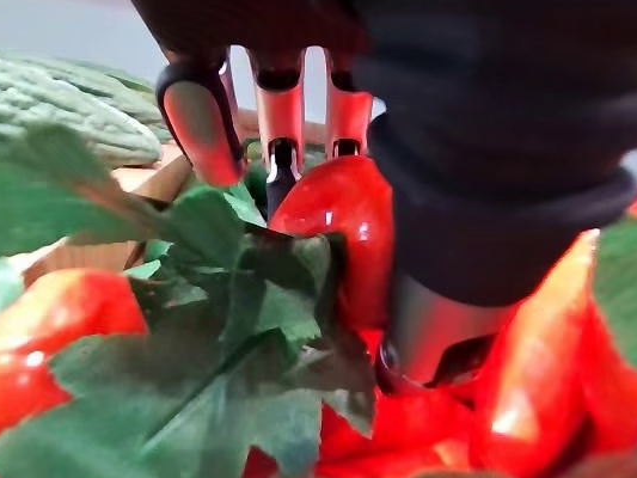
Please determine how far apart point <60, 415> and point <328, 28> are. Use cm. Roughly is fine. 10 cm
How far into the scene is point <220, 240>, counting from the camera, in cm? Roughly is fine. 11 cm
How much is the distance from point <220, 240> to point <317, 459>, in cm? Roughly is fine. 7 cm
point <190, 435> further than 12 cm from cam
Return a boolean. False
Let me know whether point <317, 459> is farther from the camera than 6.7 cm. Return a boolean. True
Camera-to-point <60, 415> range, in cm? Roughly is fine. 8 cm
